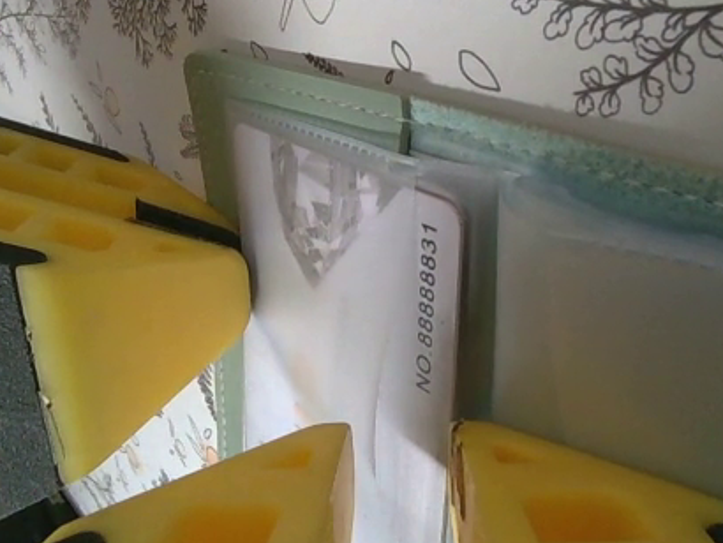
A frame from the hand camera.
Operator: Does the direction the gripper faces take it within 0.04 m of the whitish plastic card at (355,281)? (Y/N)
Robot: Y
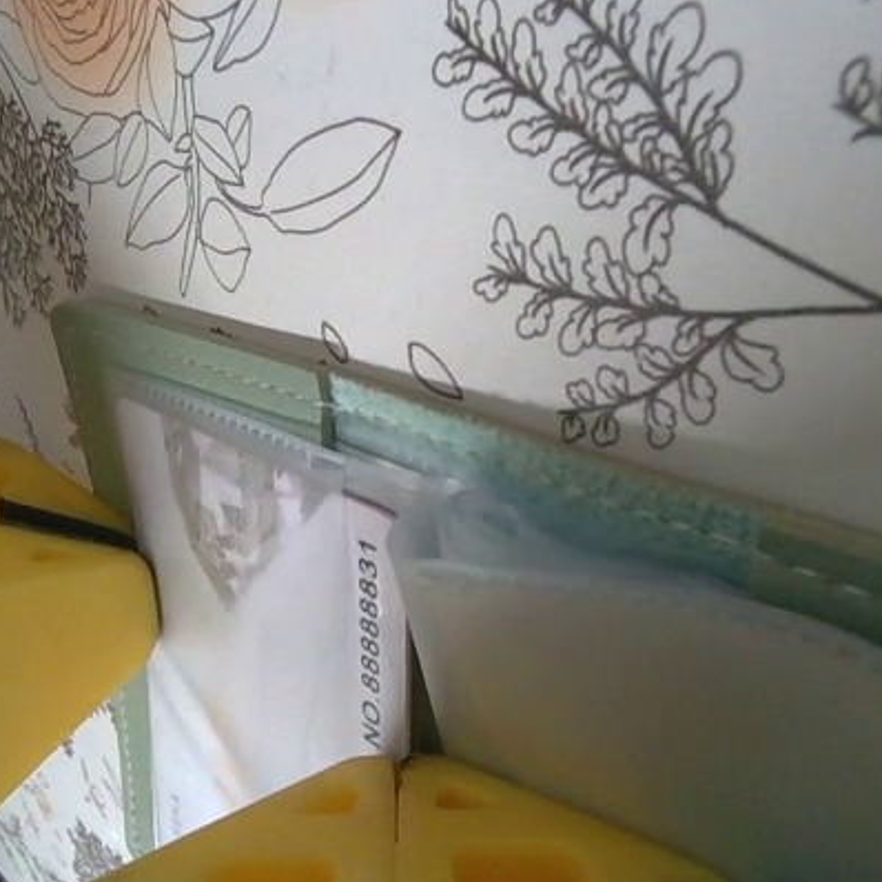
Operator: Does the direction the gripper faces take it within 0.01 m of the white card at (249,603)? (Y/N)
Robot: N
